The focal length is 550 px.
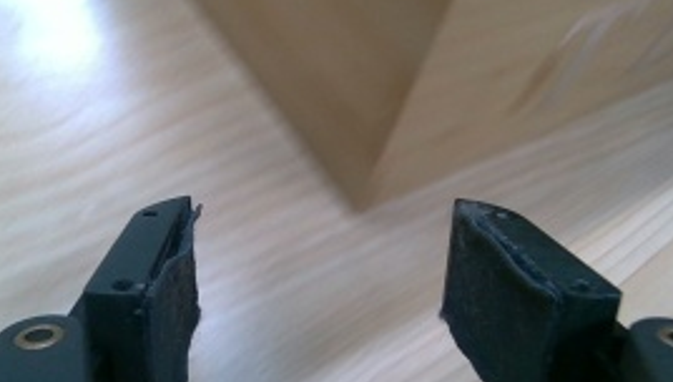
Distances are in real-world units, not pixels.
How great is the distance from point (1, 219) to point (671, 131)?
0.728ft

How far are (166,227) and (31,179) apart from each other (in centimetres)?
7.5

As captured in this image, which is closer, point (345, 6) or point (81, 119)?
point (345, 6)

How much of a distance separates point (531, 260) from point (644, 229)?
0.386ft

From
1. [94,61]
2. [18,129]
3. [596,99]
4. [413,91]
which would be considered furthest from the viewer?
[596,99]

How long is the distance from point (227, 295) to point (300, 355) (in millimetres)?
23

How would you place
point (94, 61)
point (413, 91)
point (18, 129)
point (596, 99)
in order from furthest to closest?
1. point (596, 99)
2. point (94, 61)
3. point (18, 129)
4. point (413, 91)

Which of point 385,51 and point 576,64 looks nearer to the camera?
point 385,51

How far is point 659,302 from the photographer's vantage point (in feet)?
0.535

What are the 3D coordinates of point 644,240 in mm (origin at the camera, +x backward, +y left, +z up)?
(-176, -92, -15)

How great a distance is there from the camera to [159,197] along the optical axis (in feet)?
0.475

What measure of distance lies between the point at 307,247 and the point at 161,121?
0.059 meters

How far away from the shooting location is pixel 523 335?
3.12 inches

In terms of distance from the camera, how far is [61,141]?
0.148 meters

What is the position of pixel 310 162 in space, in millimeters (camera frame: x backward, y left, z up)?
(-165, 8, 8)

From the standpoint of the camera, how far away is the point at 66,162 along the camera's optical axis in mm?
144

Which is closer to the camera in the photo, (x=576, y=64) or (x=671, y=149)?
(x=576, y=64)

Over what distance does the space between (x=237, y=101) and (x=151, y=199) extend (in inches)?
1.81

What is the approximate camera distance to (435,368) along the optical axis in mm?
134

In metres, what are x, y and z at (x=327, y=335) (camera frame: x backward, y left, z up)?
(-0.133, 0.002, -0.035)

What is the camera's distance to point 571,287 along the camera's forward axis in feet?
0.241

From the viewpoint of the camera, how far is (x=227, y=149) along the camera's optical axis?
0.160 m

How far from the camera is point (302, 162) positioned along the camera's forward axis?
0.538ft
